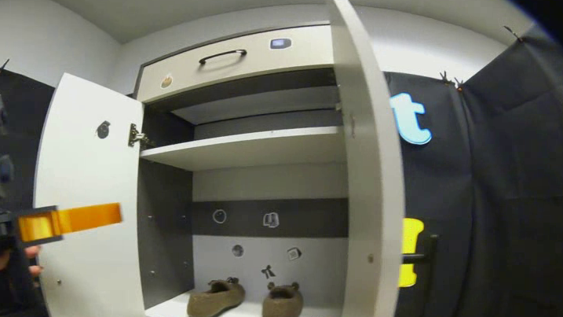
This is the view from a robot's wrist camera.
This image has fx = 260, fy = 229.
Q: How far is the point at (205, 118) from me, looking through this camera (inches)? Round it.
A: It's roughly 31 in from the lens.
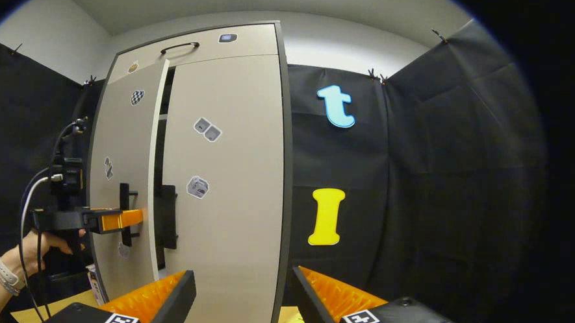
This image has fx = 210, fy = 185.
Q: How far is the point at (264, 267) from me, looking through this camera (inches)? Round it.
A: It's roughly 14 in from the lens.
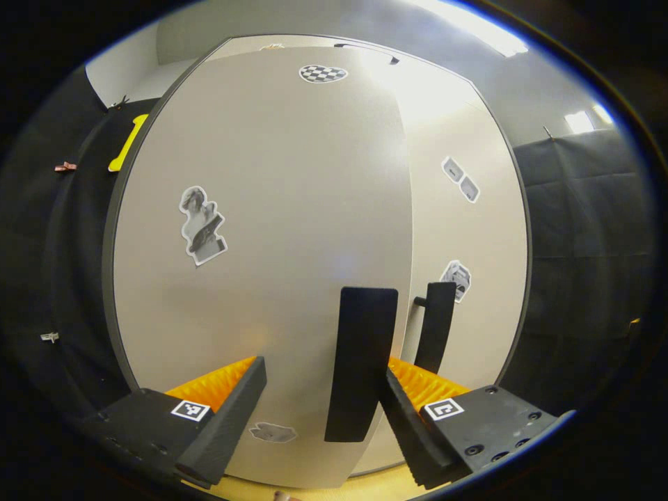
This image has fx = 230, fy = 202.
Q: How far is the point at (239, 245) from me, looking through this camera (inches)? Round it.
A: It's roughly 6 in from the lens.
